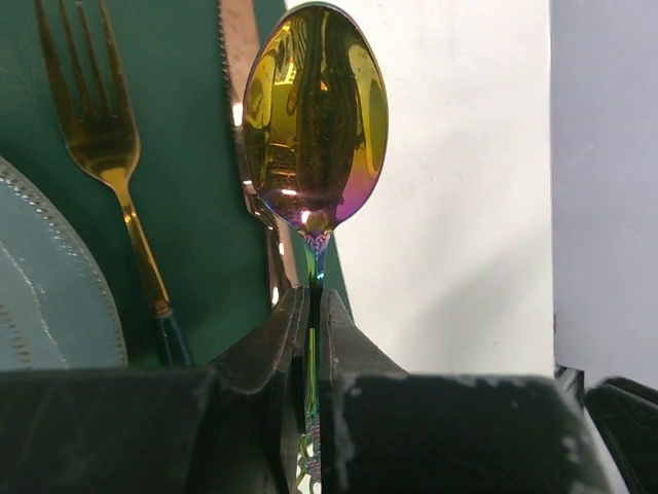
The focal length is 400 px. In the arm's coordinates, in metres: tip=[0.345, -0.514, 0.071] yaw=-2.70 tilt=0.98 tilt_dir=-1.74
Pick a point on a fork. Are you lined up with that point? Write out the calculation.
Fork: at (101, 136)
Where the gripper would land if it went straight down: (252, 273)
Offset right in the picture ≈ -0.061 m
Offset up in the picture ≈ 0.056 m
Picture right, in the arm's axes = (cos(yaw), sin(yaw)) = (cos(-2.70), sin(-2.70)) = (-0.904, -0.427)
Picture up, in the arm's axes = (-sin(yaw), cos(yaw)) = (0.427, -0.904)
Move = offset right · picture right + offset up · picture up = -0.061 · (-0.904, -0.427) + 0.056 · (0.427, -0.904) = (0.079, -0.025) m
Target = tip + move = (0.345, -0.514) + (0.079, -0.025) = (0.424, -0.539) m
Distance to move = √(0.079² + (-0.025)²) = 0.083 m
Lined up (within 0.02 m)? 0.083 ≥ 0.02, so no
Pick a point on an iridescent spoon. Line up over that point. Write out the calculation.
Iridescent spoon: at (316, 107)
Where the gripper would land if it went straight down: (252, 273)
Offset right in the picture ≈ -0.020 m (as if seen from straight overhead; perspective puts the point's pixel right of the landing spot)
Offset up in the picture ≈ 0.060 m
Picture right, in the arm's axes = (cos(yaw), sin(yaw)) = (cos(-2.70), sin(-2.70)) = (-0.904, -0.427)
Picture up, in the arm's axes = (-sin(yaw), cos(yaw)) = (0.427, -0.904)
Move = offset right · picture right + offset up · picture up = -0.020 · (-0.904, -0.427) + 0.060 · (0.427, -0.904) = (0.044, -0.046) m
Target = tip + move = (0.345, -0.514) + (0.044, -0.046) = (0.389, -0.560) m
Distance to move = √(0.044² + (-0.046)²) = 0.064 m
Lined up to begin with (within 0.02 m)? 0.064 ≥ 0.02, so no
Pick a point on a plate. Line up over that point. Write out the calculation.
Plate: at (60, 323)
Where the gripper would land if it went straight down: (252, 273)
Offset right in the picture ≈ -0.079 m
Offset up in the picture ≈ -0.005 m
Picture right, in the arm's axes = (cos(yaw), sin(yaw)) = (cos(-2.70), sin(-2.70)) = (-0.904, -0.427)
Picture up, in the arm's axes = (-sin(yaw), cos(yaw)) = (0.427, -0.904)
Move = offset right · picture right + offset up · picture up = -0.079 · (-0.904, -0.427) + (-0.005) · (0.427, -0.904) = (0.069, 0.038) m
Target = tip + move = (0.345, -0.514) + (0.069, 0.038) = (0.414, -0.476) m
Distance to move = √(0.069² + 0.038²) = 0.079 m
Lined up to begin with (within 0.02 m)? 0.079 ≥ 0.02, so no
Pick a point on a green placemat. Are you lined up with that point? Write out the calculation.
Green placemat: at (207, 241)
Where the gripper would land if it went straight down: (252, 273)
Offset right in the picture ≈ -0.022 m
Offset up in the picture ≈ 0.016 m
Picture right, in the arm's axes = (cos(yaw), sin(yaw)) = (cos(-2.70), sin(-2.70)) = (-0.904, -0.427)
Picture up, in the arm's axes = (-sin(yaw), cos(yaw)) = (0.427, -0.904)
Move = offset right · picture right + offset up · picture up = -0.022 · (-0.904, -0.427) + 0.016 · (0.427, -0.904) = (0.027, -0.005) m
Target = tip + move = (0.345, -0.514) + (0.027, -0.005) = (0.372, -0.519) m
Distance to move = √(0.027² + (-0.005)²) = 0.027 m
Lined up (within 0.02 m)? 0.027 ≥ 0.02, so no
